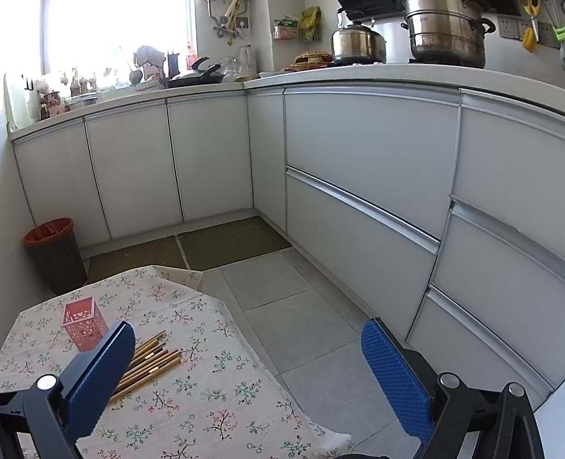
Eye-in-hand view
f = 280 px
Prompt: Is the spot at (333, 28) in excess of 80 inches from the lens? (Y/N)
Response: N

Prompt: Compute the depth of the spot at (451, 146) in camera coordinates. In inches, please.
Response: I'd estimate 18.4 inches.

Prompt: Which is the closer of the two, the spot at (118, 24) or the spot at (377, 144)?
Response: Pretty sure it's the spot at (377, 144).

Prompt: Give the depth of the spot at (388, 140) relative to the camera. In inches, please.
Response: Estimated at 24.6 inches.

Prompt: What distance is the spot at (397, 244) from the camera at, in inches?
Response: I'd say 26.9 inches.

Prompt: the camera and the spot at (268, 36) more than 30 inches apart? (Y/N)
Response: Y

